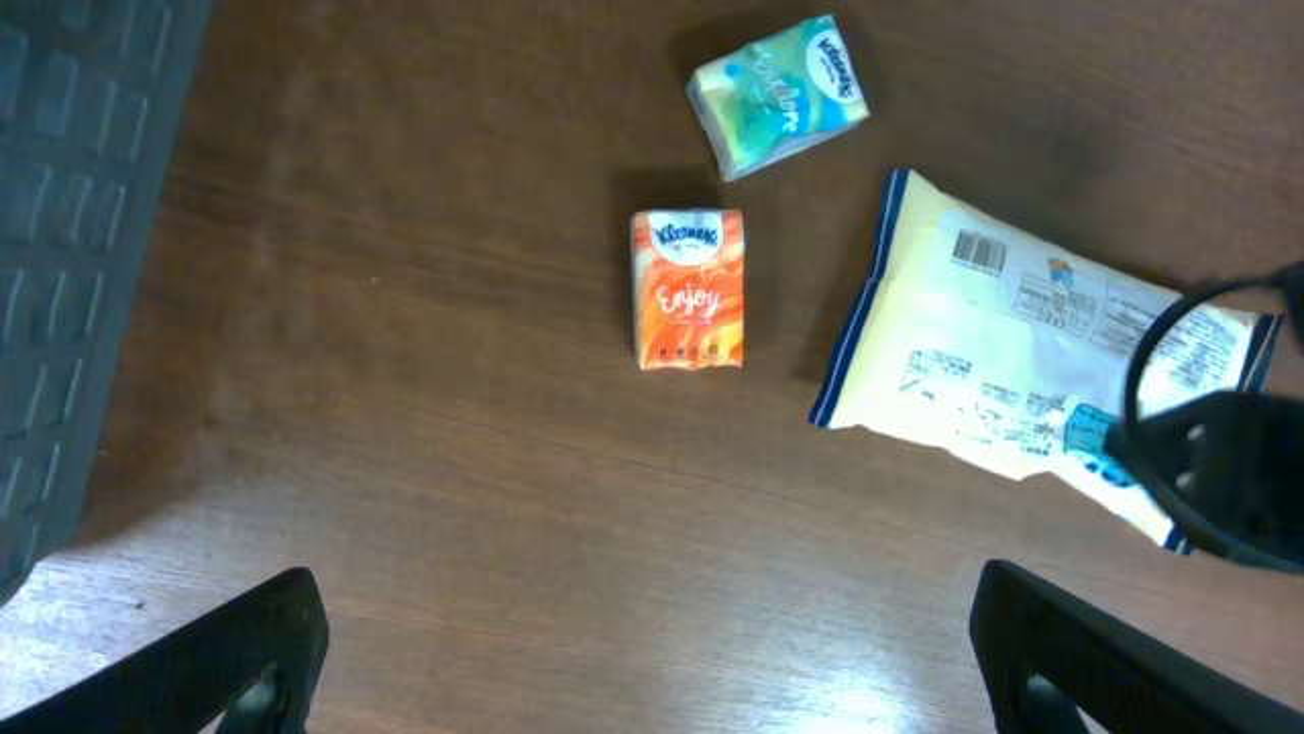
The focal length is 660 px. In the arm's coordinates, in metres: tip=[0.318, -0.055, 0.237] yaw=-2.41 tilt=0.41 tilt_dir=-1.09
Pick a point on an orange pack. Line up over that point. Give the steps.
Orange pack: pixel (685, 241)
Spot straight below the gripper: (599, 406)
Gap right in the picture ≈ 0.038 m
Gap up in the picture ≈ 0.080 m
Picture right, in the arm's axes = (cos(yaw), sin(yaw)) = (cos(-2.41), sin(-2.41)) = (-0.744, -0.668)
Picture up, in the arm's axes = (-sin(yaw), cos(yaw)) = (0.668, -0.744)
Move = gap right × picture right + gap up × picture up = 0.038 × (-0.744, -0.668) + 0.080 × (0.668, -0.744) = (0.025, -0.085) m
Goal = tip + move = (0.318, -0.055) + (0.025, -0.085) = (0.343, -0.140) m
Distance to move = √(0.025² + (-0.085)²) = 0.089 m
Lined up to begin with (within 0.02 m)? 0.089 ≥ 0.02, so no
